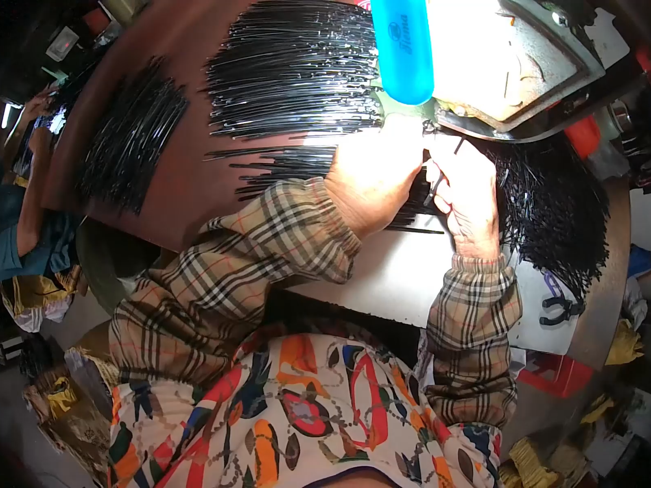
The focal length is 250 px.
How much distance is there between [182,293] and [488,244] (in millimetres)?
285

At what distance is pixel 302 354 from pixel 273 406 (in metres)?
0.12

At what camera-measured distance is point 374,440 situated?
6.83 inches

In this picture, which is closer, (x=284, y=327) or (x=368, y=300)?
(x=368, y=300)

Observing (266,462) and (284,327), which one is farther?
(284,327)

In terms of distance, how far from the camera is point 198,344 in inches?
7.59

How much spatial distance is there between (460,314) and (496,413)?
13.0 centimetres

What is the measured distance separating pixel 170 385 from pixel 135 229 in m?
0.26

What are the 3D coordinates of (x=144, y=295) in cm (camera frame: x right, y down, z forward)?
(-14.8, 3.9, 16.1)

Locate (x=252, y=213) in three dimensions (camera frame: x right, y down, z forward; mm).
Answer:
(-56, -24, 187)

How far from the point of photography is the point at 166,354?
150mm

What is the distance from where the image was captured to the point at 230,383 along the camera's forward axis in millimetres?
182

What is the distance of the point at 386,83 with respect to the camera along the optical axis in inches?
4.06

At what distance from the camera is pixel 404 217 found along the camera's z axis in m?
0.30

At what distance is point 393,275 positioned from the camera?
0.30m

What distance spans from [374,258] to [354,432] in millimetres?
199

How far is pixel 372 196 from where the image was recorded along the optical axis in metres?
0.19

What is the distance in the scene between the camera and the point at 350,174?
19.3cm

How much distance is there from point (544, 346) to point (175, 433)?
545 mm

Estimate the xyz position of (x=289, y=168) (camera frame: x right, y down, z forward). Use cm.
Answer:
(-4.5, -9.2, 29.5)
